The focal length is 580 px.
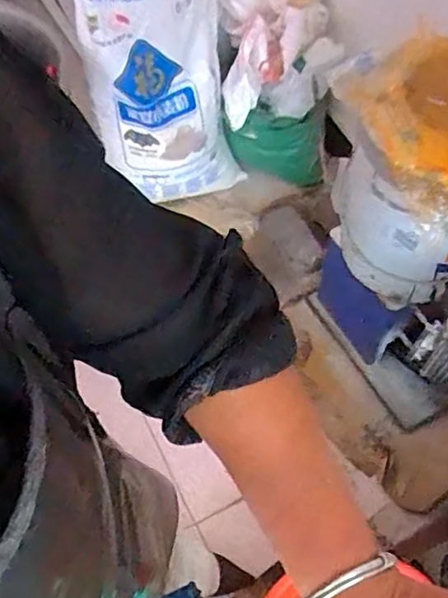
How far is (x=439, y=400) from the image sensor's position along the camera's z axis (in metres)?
1.341

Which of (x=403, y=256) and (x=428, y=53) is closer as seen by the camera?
(x=428, y=53)

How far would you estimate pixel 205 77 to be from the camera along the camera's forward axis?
1569mm

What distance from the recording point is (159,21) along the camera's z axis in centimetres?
136.2

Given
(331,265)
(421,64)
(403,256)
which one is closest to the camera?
(421,64)

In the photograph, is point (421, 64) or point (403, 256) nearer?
point (421, 64)

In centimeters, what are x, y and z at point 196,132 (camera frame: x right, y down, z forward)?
(-6.5, -42.7, 160.3)

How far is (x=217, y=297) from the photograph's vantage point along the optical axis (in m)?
0.366

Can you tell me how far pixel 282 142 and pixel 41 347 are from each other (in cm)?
153.8

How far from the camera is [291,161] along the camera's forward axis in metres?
1.765

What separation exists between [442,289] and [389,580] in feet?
3.180

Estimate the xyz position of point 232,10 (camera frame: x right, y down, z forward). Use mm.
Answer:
(31, -718, 1575)

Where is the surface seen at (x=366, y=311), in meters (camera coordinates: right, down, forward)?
(0.367, 0.037, 1.461)

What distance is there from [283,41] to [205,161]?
0.370 metres

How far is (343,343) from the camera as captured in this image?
4.938 feet

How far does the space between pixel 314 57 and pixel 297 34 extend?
0.094m

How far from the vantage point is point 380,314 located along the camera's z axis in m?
1.433

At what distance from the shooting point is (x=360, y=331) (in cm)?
148.3

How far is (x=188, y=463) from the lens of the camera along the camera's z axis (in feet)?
4.325

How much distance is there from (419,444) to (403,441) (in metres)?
0.041

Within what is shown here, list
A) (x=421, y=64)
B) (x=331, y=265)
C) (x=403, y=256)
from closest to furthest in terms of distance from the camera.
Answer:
(x=421, y=64)
(x=403, y=256)
(x=331, y=265)

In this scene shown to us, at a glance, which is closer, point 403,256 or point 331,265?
point 403,256

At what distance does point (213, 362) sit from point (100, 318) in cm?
7.7
